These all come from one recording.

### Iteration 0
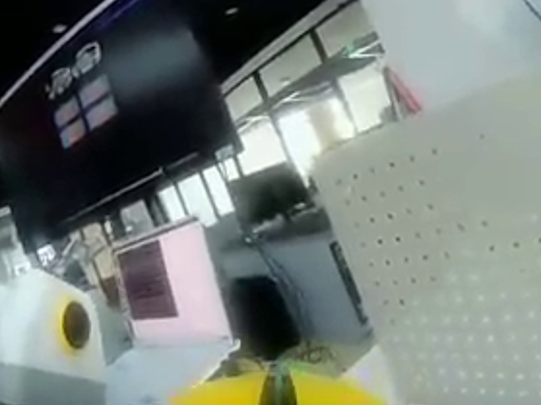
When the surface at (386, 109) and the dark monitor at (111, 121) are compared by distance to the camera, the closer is the dark monitor at (111, 121).

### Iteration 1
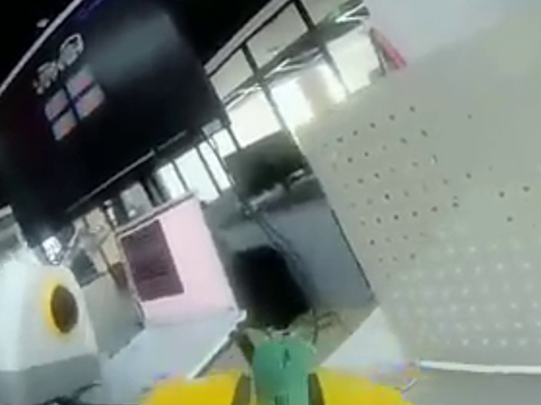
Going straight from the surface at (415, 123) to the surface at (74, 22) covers 0.60 meters.

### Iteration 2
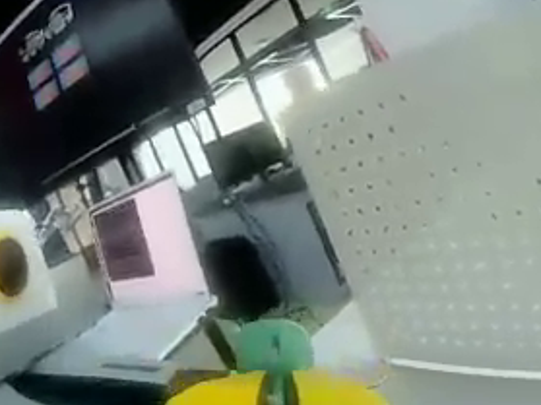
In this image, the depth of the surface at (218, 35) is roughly 4.92 meters.
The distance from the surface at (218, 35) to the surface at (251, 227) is 3.16 meters.
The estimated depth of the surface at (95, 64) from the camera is 0.60 meters.

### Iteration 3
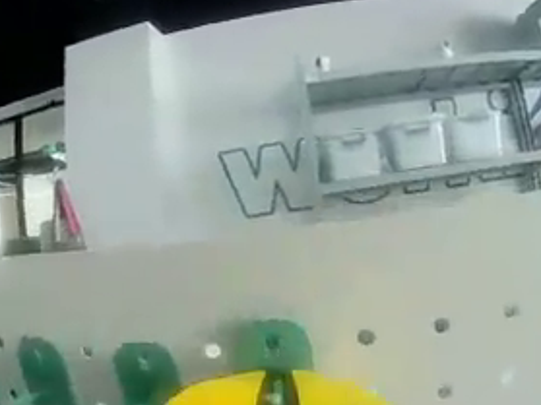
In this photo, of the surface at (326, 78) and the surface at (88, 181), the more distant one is the surface at (88, 181).

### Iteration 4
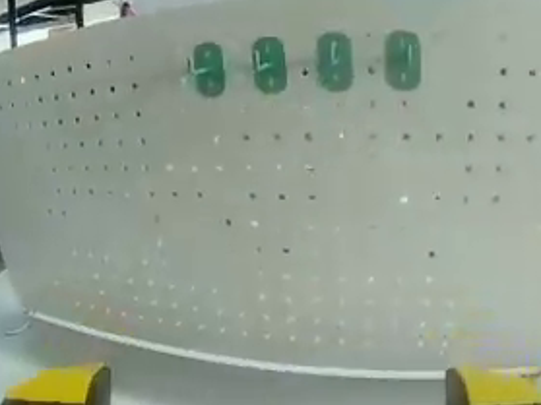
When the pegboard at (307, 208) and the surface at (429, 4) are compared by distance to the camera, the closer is the surface at (429, 4).
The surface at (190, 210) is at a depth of 0.37 meters.
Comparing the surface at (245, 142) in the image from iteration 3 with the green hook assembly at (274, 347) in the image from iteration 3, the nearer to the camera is the green hook assembly at (274, 347) in the image from iteration 3.
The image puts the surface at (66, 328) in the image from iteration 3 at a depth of 0.14 meters.
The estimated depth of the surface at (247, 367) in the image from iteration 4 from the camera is 0.43 meters.
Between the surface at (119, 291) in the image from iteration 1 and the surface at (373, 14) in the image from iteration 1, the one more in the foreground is the surface at (373, 14) in the image from iteration 1.
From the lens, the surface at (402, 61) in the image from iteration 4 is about 0.28 meters away.
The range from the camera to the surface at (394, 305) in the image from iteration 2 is 0.47 meters.
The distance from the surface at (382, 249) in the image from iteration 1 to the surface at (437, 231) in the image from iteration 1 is 0.08 meters.
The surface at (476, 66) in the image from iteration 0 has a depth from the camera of 2.29 meters.
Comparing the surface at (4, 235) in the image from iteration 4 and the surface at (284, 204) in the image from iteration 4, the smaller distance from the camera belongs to the surface at (284, 204) in the image from iteration 4.
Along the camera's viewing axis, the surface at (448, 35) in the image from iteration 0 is 2.35 meters out.
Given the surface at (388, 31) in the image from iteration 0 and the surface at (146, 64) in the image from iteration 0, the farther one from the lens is the surface at (388, 31) in the image from iteration 0.
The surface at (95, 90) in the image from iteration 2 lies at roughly 0.61 meters from the camera.
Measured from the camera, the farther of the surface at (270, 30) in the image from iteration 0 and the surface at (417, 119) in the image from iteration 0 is the surface at (270, 30) in the image from iteration 0.
